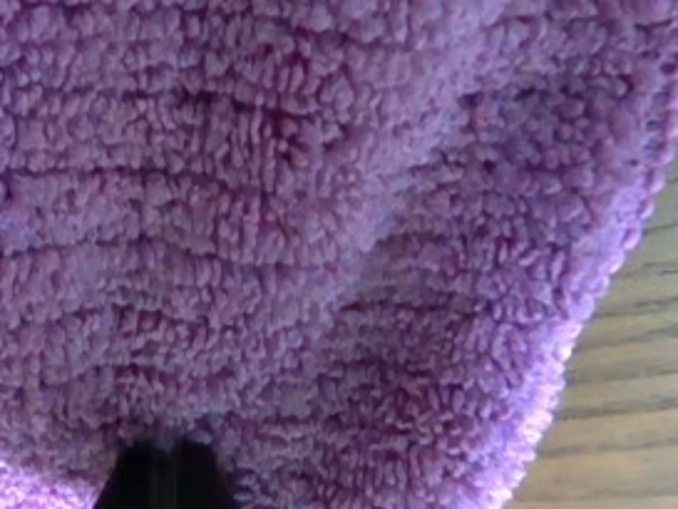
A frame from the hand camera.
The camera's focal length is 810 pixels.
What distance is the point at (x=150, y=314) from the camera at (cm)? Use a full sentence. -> The range from the camera to the point at (x=150, y=314) is 8.1 centimeters.
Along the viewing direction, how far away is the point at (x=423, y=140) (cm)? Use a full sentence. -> Looking through the camera, the point at (x=423, y=140) is about 8.0 centimeters away.
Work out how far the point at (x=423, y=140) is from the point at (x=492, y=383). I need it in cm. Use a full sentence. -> The distance from the point at (x=423, y=140) to the point at (x=492, y=383) is 2.8 centimeters.
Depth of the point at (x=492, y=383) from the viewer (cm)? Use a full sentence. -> From the viewpoint of this photo, the point at (x=492, y=383) is 9.2 centimeters away.
